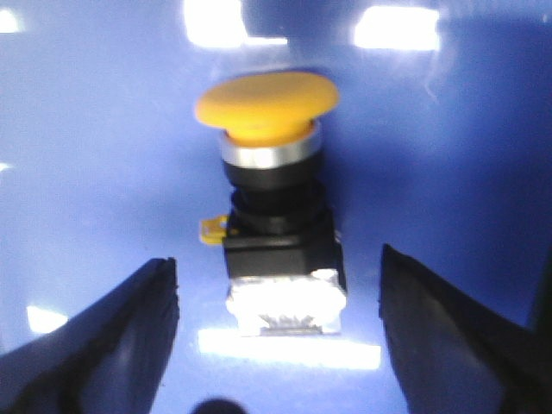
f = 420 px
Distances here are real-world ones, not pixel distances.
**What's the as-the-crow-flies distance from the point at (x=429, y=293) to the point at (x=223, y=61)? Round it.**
9 cm

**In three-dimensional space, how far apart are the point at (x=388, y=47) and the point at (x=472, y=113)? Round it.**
3 cm

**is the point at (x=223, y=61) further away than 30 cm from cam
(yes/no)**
no

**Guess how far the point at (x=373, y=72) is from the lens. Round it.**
12 cm

